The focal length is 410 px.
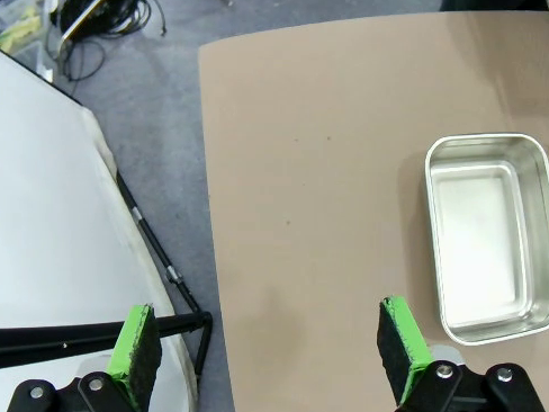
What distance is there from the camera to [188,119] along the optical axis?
1.384 m

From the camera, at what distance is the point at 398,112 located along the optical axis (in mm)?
401

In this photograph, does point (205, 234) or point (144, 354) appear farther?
point (205, 234)

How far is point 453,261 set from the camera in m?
0.367

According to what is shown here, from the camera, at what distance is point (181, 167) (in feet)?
4.490

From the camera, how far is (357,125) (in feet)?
1.324

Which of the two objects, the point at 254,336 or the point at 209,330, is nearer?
the point at 254,336

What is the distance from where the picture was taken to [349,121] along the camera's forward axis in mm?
405

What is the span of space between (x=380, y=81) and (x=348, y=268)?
19.9 centimetres

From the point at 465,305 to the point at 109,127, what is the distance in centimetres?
138.0

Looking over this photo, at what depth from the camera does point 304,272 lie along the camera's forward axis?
38.0 centimetres

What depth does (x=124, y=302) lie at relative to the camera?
1.056 meters

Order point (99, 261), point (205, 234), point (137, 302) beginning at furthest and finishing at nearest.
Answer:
point (205, 234), point (137, 302), point (99, 261)

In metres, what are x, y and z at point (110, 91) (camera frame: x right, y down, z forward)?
(-0.630, -0.434, 1.439)

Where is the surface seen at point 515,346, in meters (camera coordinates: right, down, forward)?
(0.240, 0.142, 0.342)

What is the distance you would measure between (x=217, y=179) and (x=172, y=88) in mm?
1122

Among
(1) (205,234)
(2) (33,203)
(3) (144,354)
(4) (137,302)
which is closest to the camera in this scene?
(3) (144,354)

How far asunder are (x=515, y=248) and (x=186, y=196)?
1131mm

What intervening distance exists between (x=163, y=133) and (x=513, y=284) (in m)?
1.256

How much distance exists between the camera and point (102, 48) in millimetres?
1478

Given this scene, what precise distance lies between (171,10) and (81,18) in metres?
0.387

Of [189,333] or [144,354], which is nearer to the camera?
[144,354]

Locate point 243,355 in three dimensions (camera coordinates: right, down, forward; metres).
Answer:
(-0.030, 0.142, 0.372)
